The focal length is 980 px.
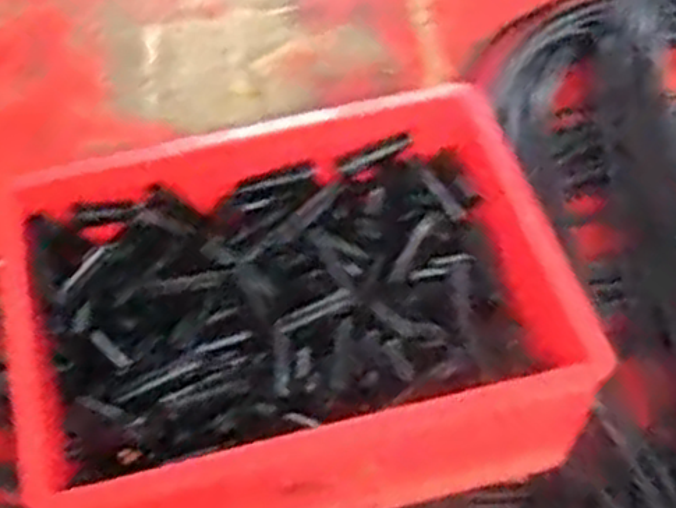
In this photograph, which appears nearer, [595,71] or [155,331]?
[155,331]

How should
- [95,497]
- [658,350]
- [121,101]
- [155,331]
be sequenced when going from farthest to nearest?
[121,101] > [658,350] > [155,331] > [95,497]

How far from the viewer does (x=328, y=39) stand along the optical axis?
110.7 centimetres

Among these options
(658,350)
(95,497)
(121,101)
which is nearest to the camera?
(95,497)

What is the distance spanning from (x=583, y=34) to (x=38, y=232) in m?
0.618

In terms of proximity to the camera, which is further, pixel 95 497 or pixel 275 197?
pixel 275 197

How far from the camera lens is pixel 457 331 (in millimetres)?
737

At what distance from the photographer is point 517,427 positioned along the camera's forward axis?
72.1 centimetres

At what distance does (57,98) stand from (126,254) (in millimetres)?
295

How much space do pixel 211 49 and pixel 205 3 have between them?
7.5 cm

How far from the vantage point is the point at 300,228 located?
83.2cm

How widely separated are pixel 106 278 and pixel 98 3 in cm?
43.2

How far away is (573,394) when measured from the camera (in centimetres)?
69.3

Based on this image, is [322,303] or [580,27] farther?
[580,27]

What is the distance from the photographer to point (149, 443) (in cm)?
69.5

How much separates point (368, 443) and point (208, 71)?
0.525m

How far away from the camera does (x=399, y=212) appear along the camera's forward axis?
83.9 cm

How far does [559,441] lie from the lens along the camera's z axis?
0.754 meters

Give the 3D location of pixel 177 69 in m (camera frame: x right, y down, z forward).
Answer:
(-0.171, -0.195, 1.059)

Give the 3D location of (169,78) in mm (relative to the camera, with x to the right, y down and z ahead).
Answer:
(-179, -184, 1053)

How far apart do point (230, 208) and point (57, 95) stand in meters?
0.303

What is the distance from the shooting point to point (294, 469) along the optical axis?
0.687 metres

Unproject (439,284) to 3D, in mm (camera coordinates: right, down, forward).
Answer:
(84, 25, 822)
